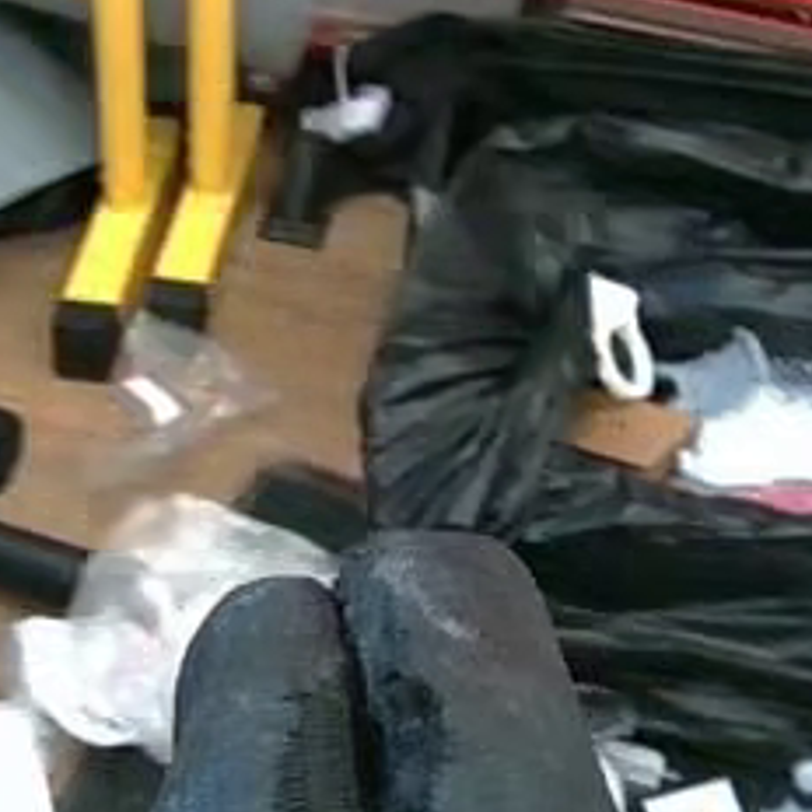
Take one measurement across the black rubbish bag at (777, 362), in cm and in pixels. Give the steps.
Physical span ≈ 40.7 cm
Edge pixels: (745, 756), (797, 135)
Span in pixels = √((797 - 745)² + (756 - 135)²) = 623 px
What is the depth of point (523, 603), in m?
0.089
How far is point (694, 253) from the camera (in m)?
0.964
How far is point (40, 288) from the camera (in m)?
1.164
